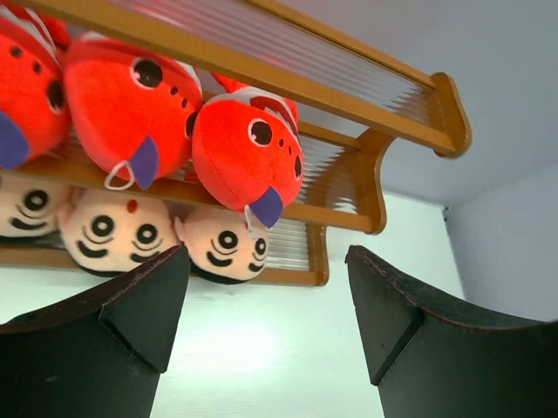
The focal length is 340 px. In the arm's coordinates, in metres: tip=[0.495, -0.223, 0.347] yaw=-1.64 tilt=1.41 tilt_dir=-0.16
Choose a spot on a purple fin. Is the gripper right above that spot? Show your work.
Purple fin: pixel (14, 145)
Spot straight below the gripper: (139, 343)
Error right in the image ≈ -0.130 m
Error up in the image ≈ 0.089 m
Image right, in the arm's axes = (cos(yaw), sin(yaw)) = (cos(-1.64), sin(-1.64)) = (-0.069, -0.998)
Image up, in the arm's axes = (-sin(yaw), cos(yaw)) = (0.998, -0.069)
Move = error right × image right + error up × image up = -0.130 × (-0.069, -0.998) + 0.089 × (0.998, -0.069) = (0.098, 0.124) m
Goal = tip + move = (0.495, -0.223) + (0.098, 0.124) = (0.593, -0.099) m
Length of the move = √(0.098² + 0.124²) = 0.158 m
Lined up (within 0.02 m)? 0.158 ≥ 0.02, so no
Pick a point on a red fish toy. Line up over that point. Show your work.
Red fish toy: pixel (134, 97)
Spot straight below the gripper: (139, 343)
Error right in the image ≈ -0.069 m
Error up in the image ≈ 0.131 m
Image right, in the arm's axes = (cos(yaw), sin(yaw)) = (cos(-1.64), sin(-1.64)) = (-0.069, -0.998)
Image up, in the arm's axes = (-sin(yaw), cos(yaw)) = (0.998, -0.069)
Move = error right × image right + error up × image up = -0.069 × (-0.069, -0.998) + 0.131 × (0.998, -0.069) = (0.135, 0.060) m
Goal = tip + move = (0.495, -0.223) + (0.135, 0.060) = (0.630, -0.163) m
Length of the move = √(0.135² + 0.060²) = 0.148 m
Lined up already (within 0.02 m)? 0.148 ≥ 0.02, so no
